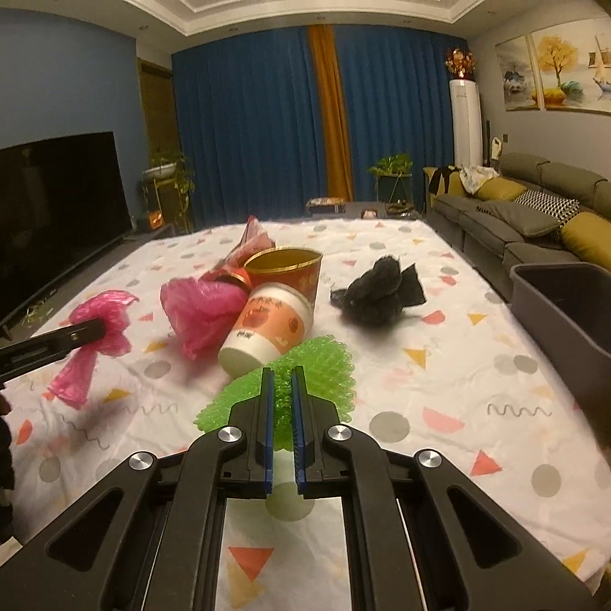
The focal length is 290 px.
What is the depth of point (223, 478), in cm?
6.4
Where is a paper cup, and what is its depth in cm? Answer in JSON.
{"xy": [289, 270], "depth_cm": 27.9}
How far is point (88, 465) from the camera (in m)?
0.18
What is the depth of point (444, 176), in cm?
224.7
